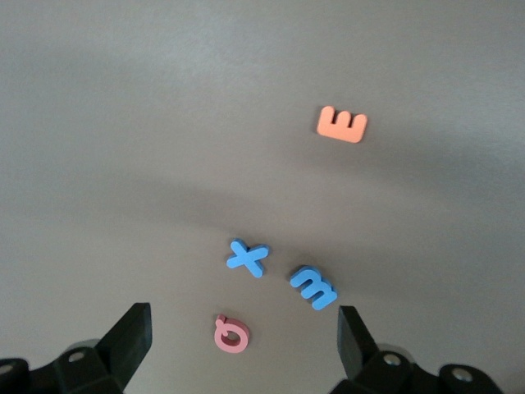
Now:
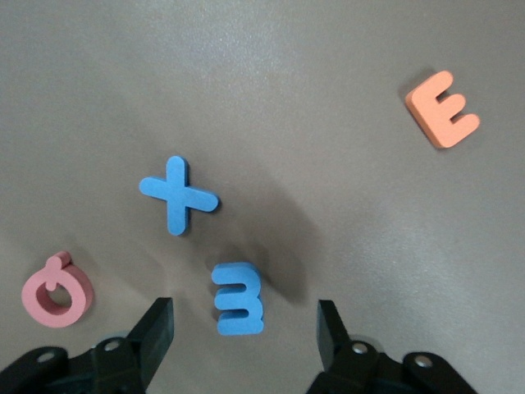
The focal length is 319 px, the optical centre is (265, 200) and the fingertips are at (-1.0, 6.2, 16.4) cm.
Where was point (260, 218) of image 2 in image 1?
[293, 241]
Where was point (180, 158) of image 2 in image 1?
[235, 241]
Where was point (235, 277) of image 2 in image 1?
[302, 278]
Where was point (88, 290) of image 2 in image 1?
[244, 327]
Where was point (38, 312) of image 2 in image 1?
[228, 348]
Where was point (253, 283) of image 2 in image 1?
[314, 275]
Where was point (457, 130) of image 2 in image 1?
[356, 128]
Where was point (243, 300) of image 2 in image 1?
[315, 287]
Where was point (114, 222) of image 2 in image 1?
[230, 288]
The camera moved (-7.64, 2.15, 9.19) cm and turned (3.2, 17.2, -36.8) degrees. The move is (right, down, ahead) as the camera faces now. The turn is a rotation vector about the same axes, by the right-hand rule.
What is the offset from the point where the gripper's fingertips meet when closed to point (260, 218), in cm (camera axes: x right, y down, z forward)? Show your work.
Same point in image 1: (293, 241)
Lens distortion: small
Corrected for the turn = (293, 241) rotated by (-3.2, -17.2, 36.8) degrees = (165, 238)
Disparity in x = 165 - 260 = -95 px
Pixels from centre = 165 - 265 = -100 px
Depth = (focal length · move right - pixels from centre · move ahead) / disparity = (319 · (-7.64) - (-100) · 9.19) / (-95) = (-2437.16 - (-919)) / (-95) = -1518.16 / (-95) = 16.0 cm
Right of the camera = (x - centre x) · depth / focal length = (260 - 265) · 16.0 / 319 = -0.3 cm
Down from the camera = (y - centre y) · depth / focal length = (218 - 200) · 16.0 / 319 = 0.9 cm
Offset = (right, down, depth) - fingertips = (-0.3, 0.9, 16.0) - (-1.0, 6.2, 16.4) = (0.7, -5.3, -0.4) cm
Would the fingertips close on that exact spot? no
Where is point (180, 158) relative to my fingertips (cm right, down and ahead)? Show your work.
Same point in image 1: (235, 241)
Lens distortion: small
Corrected for the turn = (235, 241) rotated by (-3.2, -17.2, 36.8) degrees = (112, 202)
Disparity in x = 112 - 180 = -68 px
Pixels from centre = 112 - 265 = -153 px
Depth = (focal length · move right - pixels from centre · move ahead) / disparity = (319 · (-7.64) - (-153) · 9.19) / (-68) = (-2437.16 - (-1406.07)) / (-68) = -1031.09 / (-68) = 15.2 cm
Right of the camera = (x - centre x) · depth / focal length = (180 - 265) · 15.2 / 319 = -4.1 cm
Down from the camera = (y - centre y) · depth / focal length = (158 - 200) · 15.2 / 319 = -2.0 cm
Offset = (right, down, depth) - fingertips = (-4.1, -2.0, 15.2) - (-1.0, 6.2, 16.4) = (-3.1, -8.2, -1.2) cm
Would the fingertips close on that exact spot? no
